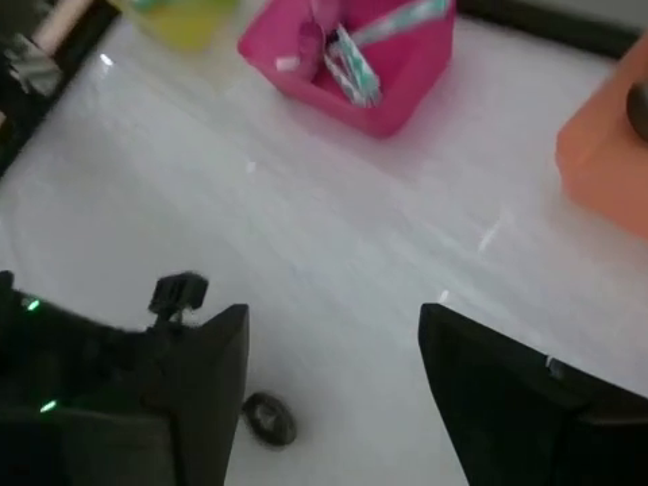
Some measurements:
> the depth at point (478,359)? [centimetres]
The range from the camera to point (478,359) is 8.1 cm.
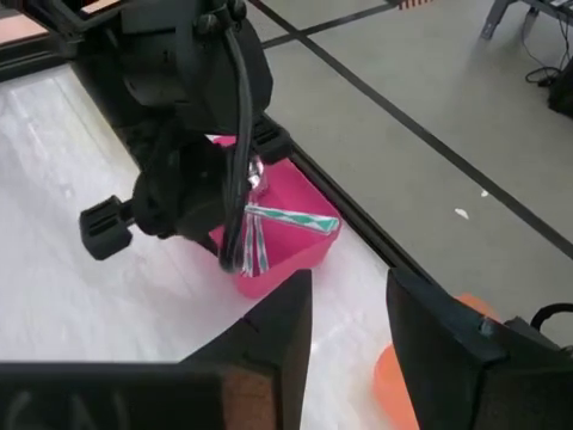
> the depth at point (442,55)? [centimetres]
The range from the camera to point (442,55) is 229.3 cm.
